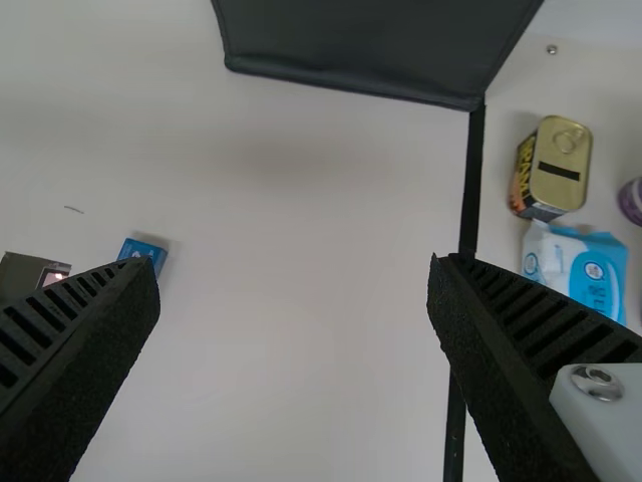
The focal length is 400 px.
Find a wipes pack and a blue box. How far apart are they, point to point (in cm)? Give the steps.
Wipes pack: pixel (583, 266), depth ~ 35.6 cm
Blue box: pixel (134, 248), depth ~ 38.0 cm
Difference across the image ~ 42.0 cm
Depth difference = 38.0 - 35.6 = 2.4 cm
Total distance = sqrt(difference across the image**2 + depth difference**2) = sqrt(42.0**2 + 2.4**2) = 42.1 cm
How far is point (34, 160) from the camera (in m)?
0.420
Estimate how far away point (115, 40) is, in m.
0.467
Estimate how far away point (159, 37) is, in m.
0.470
